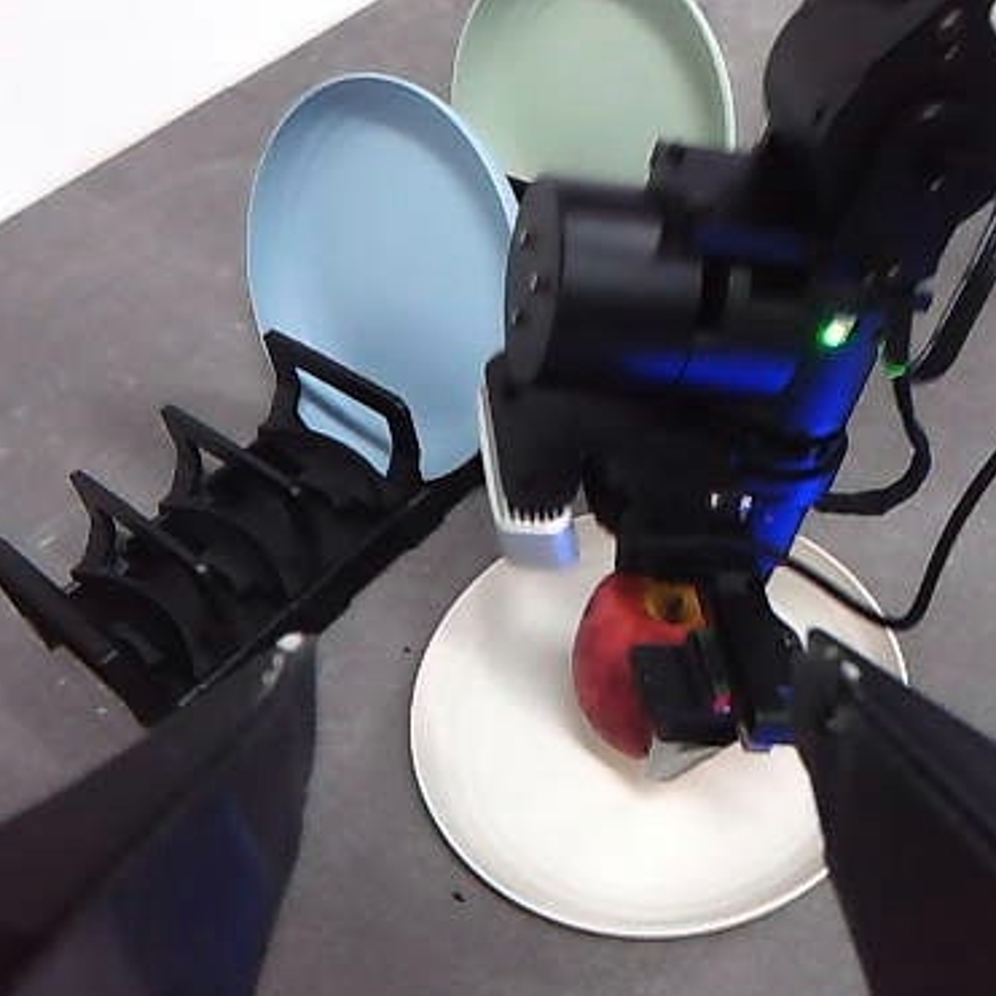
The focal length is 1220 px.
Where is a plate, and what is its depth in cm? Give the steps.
Pixel: (511, 774)
Opposite edges: (454, 603), (731, 925)
Apparent size = sqrt((731 - 454)**2 + (925 - 603)**2) = 425 px
Actual size ~ 17.9 cm
Depth = focal length * actual size / apparent size = 1220 * 17.9 / 425 = 51.4 cm
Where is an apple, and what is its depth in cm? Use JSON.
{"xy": [616, 656], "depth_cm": 46.1}
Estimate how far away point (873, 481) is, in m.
0.590
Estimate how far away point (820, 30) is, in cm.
33.3
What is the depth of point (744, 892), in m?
0.456
